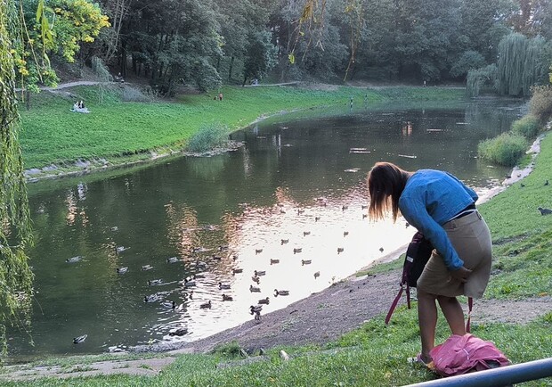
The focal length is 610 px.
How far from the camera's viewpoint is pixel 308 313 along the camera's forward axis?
13266 mm

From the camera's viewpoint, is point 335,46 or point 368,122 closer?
point 368,122

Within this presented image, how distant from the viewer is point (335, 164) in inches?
1431

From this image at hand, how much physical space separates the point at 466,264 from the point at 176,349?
9070 mm

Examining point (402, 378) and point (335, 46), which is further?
point (335, 46)

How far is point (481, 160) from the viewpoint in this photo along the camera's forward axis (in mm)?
36000

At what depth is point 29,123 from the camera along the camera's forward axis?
34875 mm

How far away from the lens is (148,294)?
54.5 feet

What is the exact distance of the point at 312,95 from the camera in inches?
3051

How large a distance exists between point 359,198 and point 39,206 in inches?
555

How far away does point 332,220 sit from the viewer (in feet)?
78.7

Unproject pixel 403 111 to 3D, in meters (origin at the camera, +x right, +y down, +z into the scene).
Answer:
(14.60, -9.41, 69.25)

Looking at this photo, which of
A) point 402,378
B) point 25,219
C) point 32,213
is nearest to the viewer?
point 402,378

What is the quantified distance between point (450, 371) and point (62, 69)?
49965 mm

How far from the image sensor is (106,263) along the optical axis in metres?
19.3

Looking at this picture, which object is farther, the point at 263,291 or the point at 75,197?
the point at 75,197

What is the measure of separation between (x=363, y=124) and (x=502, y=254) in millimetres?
43256

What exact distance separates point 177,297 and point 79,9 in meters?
24.3

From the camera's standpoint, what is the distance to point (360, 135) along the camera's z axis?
48.4m

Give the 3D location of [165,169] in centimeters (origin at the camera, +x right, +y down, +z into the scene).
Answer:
(-638, -136, 3488)

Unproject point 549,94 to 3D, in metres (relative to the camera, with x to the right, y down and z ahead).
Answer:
(18.82, -6.82, 41.66)

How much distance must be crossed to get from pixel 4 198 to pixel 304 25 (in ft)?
17.3

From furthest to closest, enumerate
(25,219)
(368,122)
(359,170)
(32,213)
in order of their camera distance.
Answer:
(368,122), (359,170), (32,213), (25,219)
